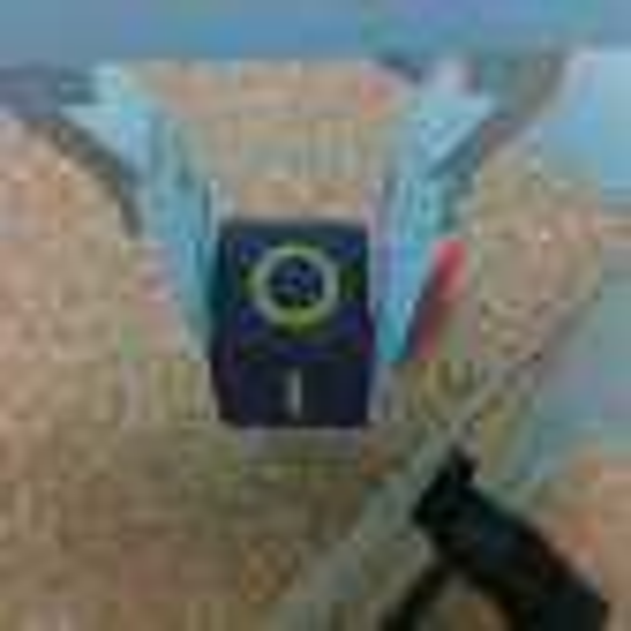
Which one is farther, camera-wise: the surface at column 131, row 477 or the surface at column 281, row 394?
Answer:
surface at column 131, row 477
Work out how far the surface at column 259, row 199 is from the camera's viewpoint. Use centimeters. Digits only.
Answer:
30.4
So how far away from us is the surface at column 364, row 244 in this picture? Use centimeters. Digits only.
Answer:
18.3
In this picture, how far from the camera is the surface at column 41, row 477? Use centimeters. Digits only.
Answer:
23.5
